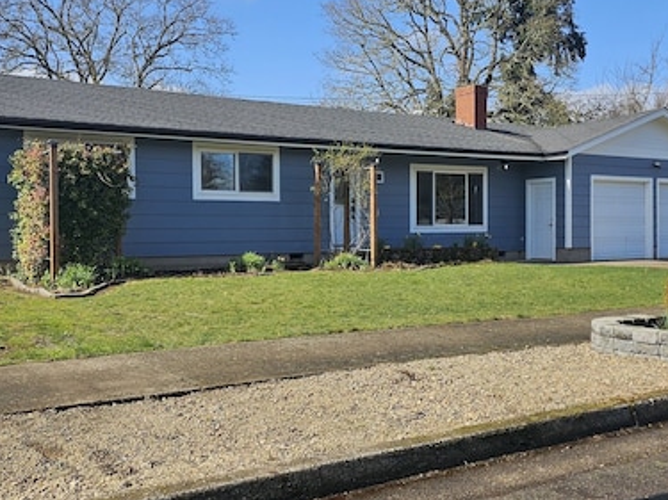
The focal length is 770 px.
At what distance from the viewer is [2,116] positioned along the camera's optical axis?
13.5m

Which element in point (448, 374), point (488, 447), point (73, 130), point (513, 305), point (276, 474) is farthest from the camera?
point (73, 130)

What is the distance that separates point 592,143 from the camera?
21.3 m

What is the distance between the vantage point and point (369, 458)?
449cm

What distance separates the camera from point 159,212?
15.7m

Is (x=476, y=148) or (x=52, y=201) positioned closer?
(x=52, y=201)

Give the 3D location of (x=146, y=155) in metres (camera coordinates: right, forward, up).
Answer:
(-3.81, 15.53, 1.92)

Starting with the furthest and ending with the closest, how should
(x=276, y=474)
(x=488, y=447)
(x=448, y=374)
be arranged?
(x=448, y=374) → (x=488, y=447) → (x=276, y=474)

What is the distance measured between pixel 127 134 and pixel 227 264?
3.45m

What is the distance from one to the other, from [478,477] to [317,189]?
39.8 ft

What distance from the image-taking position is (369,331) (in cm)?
905

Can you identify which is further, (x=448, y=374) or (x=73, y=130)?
(x=73, y=130)

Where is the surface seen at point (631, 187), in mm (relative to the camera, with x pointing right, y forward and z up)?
(8504, 22920, 1785)

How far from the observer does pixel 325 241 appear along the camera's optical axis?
18.3 m

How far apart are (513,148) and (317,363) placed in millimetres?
15272

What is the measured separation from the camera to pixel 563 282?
1445 centimetres

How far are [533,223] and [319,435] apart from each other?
18020 mm

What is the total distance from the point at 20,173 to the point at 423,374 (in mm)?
8743

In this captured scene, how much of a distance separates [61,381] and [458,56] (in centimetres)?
3701

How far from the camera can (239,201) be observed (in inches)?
663

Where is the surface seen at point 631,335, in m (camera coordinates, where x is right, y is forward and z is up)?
(3.00, 8.08, -0.87)

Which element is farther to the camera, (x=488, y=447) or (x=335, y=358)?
(x=335, y=358)

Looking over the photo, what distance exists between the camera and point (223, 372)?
676 centimetres
